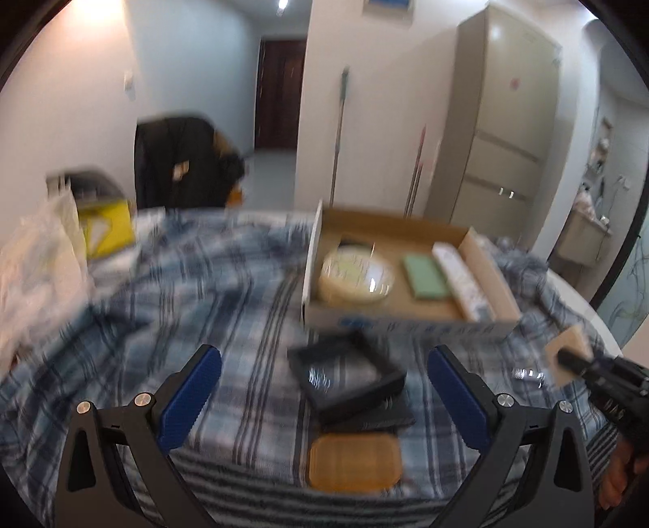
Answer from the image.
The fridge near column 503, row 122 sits 0.824 meters from the camera.
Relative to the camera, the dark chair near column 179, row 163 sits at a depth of 1.088 meters.
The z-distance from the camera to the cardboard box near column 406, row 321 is 0.211 meters.
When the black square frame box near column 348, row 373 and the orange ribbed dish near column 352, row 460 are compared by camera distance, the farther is the black square frame box.
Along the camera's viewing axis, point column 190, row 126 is 1.021 meters out.
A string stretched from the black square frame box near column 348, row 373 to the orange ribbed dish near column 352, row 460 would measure 0.080 meters.
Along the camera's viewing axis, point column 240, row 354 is 0.203 meters out.
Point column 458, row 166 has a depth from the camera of 1.131 meters.
